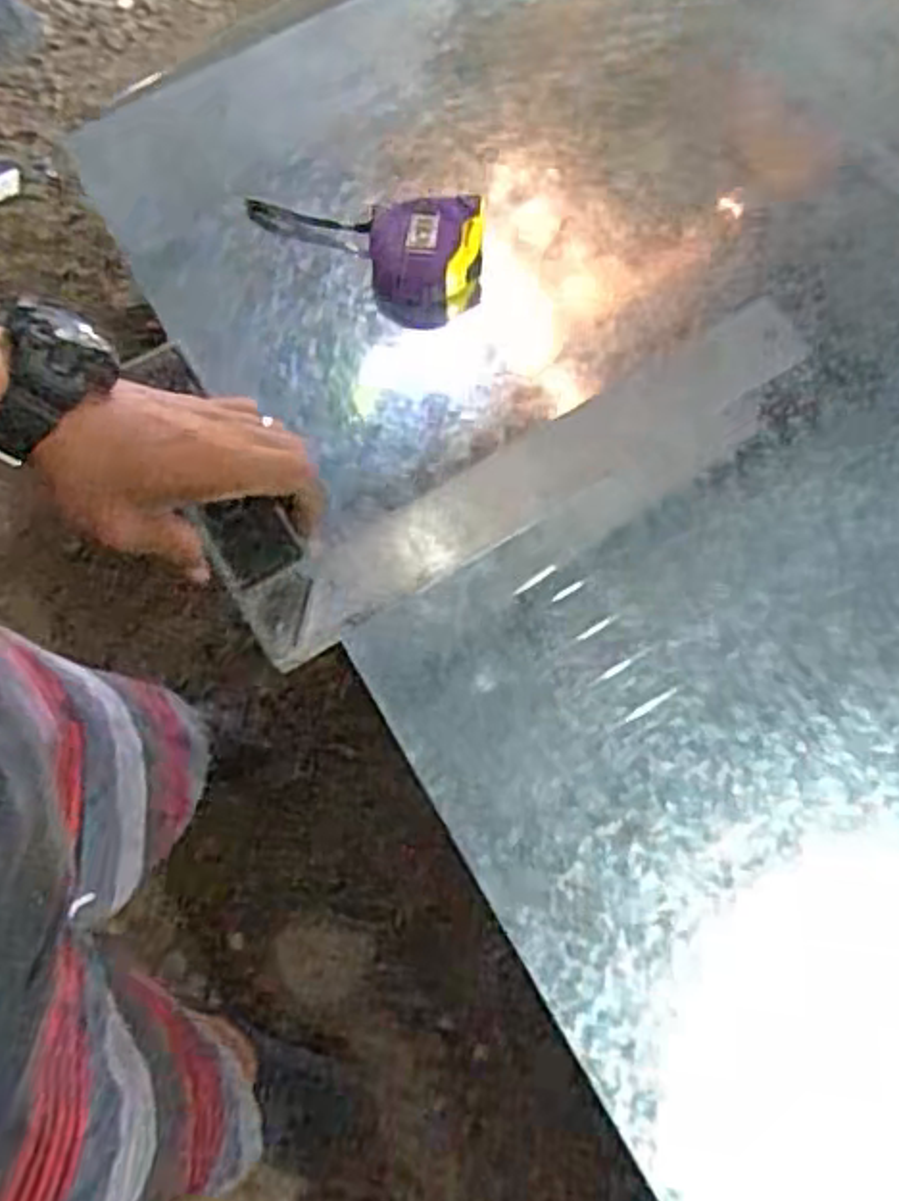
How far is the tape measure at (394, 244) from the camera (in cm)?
69.9
